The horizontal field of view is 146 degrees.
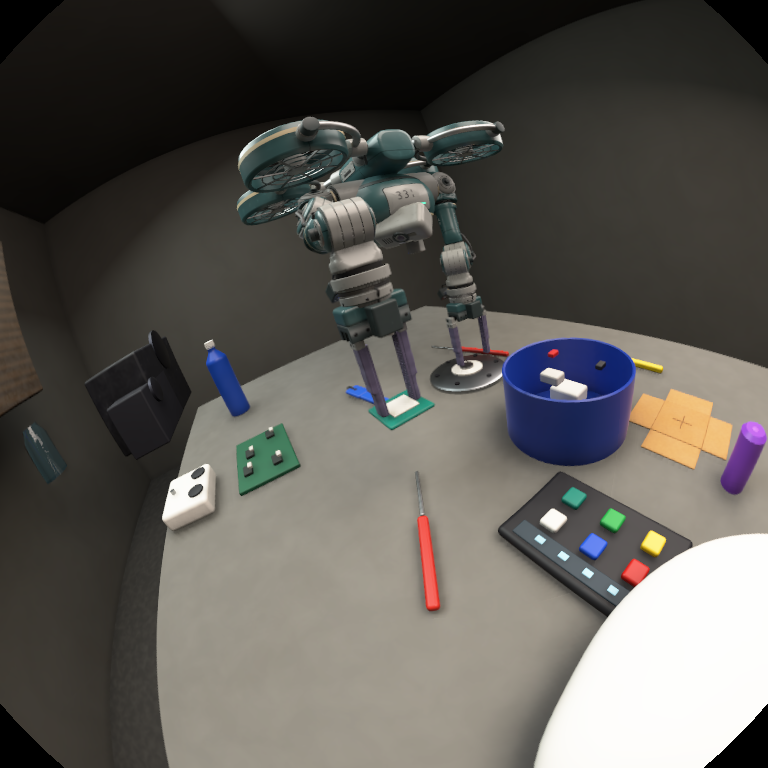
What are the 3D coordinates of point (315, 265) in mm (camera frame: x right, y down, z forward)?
(-610, -1055, 2493)

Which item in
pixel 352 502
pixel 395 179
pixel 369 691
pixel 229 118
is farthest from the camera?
pixel 229 118

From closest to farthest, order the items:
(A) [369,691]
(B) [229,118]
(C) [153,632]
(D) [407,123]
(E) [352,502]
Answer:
(A) [369,691]
(E) [352,502]
(C) [153,632]
(B) [229,118]
(D) [407,123]

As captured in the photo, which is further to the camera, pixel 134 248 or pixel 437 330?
pixel 134 248

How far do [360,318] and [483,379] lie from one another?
40.8 centimetres

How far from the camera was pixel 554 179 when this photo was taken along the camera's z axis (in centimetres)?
177.9

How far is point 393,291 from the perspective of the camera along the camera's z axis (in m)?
0.34

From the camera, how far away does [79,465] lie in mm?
1243

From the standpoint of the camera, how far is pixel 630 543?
214mm

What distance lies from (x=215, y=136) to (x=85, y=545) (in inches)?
127.14

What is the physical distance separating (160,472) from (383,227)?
2934 mm

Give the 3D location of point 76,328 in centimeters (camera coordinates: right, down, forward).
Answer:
(-264.8, -47.8, 158.7)

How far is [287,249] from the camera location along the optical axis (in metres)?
2.34

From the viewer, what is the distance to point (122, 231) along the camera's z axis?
1.60m

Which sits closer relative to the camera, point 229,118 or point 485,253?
point 229,118

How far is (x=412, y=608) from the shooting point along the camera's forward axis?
26.2 cm

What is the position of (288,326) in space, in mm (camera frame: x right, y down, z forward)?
(-842, -507, 2532)

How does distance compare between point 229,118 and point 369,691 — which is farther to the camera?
point 229,118

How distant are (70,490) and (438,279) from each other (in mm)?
3733

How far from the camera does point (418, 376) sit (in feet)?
2.58

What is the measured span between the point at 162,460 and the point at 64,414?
1122mm

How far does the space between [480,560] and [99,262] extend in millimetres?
3056

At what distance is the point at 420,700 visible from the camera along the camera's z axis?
163 millimetres
